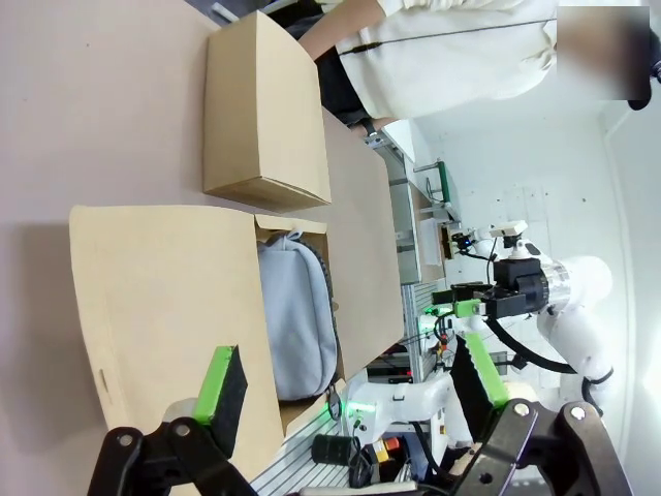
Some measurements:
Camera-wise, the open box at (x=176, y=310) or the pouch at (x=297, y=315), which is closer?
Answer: open box
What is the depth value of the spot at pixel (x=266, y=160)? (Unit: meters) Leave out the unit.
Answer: 0.401
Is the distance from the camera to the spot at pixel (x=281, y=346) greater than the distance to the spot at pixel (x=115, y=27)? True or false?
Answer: True
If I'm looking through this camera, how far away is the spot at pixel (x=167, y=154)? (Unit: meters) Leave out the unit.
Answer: 0.383
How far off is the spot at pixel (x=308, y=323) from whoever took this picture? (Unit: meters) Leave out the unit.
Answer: 0.452
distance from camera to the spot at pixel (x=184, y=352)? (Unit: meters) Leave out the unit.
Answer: 0.266
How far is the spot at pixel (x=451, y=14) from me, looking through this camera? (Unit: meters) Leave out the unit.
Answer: 0.687
